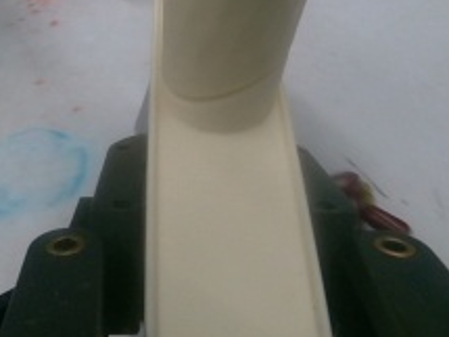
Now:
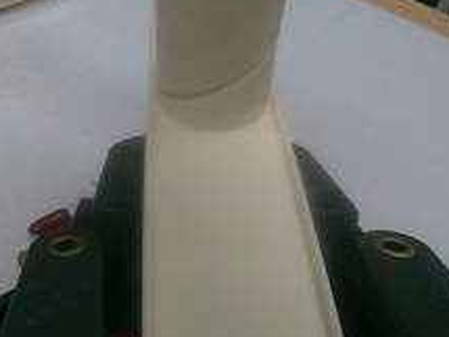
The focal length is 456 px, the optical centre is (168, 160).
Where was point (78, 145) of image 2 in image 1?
[331, 114]
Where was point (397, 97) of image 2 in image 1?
out of view
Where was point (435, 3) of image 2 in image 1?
out of view
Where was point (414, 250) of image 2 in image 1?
on the gripper
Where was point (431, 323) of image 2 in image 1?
on the gripper
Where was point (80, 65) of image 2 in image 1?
[330, 21]
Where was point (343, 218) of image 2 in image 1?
on the gripper
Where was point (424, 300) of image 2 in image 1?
on the gripper
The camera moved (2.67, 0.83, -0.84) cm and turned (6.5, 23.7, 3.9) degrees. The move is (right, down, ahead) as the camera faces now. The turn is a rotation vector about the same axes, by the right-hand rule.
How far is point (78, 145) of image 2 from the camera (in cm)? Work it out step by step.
Same point in image 1: (331, 114)
Lens distortion: small
With the camera's turn undone = (331, 114) rotated by (-6.5, -23.7, -3.9) degrees = (134, 164)
Disparity in x = 134 - 78 = 56 px
Pixels from centre = 134 - 168 = -34 px
Depth = (focal length × move right - pixels from centre × move ahead) / disparity = (456 × 2.67 - (-34) × (-0.84)) / 56 = (1217.52 - 28.56) / 56 = 1188.96 / 56 = 21.2 cm
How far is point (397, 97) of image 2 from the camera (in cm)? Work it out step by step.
Same point in image 1: out of view, so can't triangulate
Depth ≈ 27.6 cm
